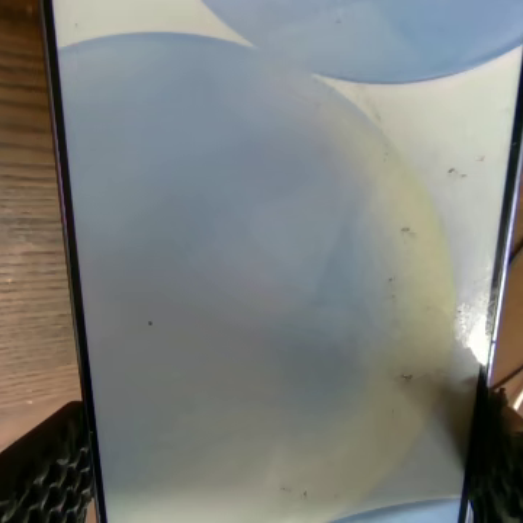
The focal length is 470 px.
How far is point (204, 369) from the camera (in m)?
0.085
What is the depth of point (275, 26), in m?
0.067
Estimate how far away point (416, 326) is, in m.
0.084
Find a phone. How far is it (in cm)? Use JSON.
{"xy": [291, 132], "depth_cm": 7.3}
